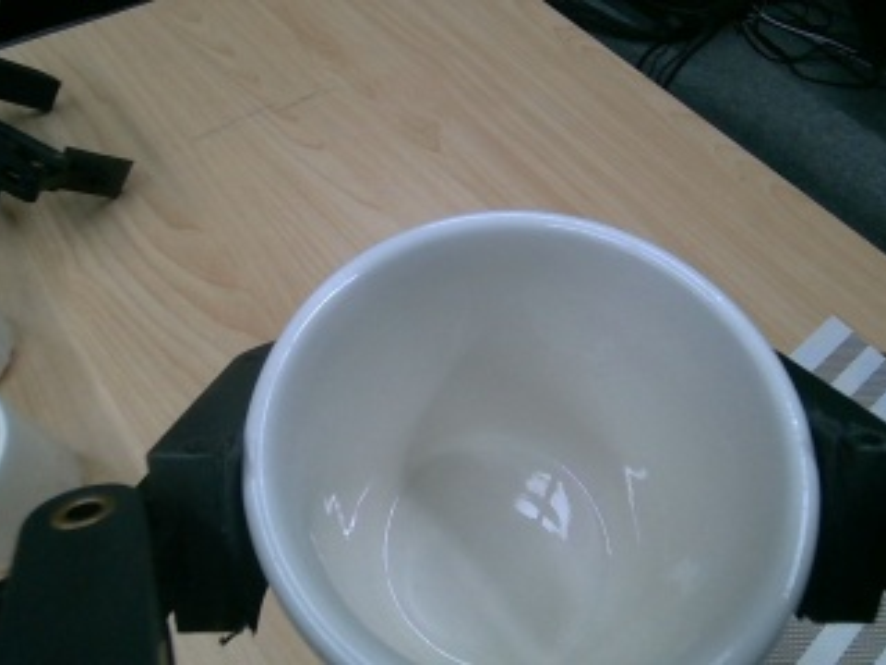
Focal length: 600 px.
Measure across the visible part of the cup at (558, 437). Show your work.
Actual span ≈ 6.7 cm
Edge pixels: (247, 437), (809, 437)
Span in the image = 809 − 247 = 562 px
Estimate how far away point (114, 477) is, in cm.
27.9
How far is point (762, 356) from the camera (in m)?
0.08
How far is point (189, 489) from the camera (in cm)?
6.7
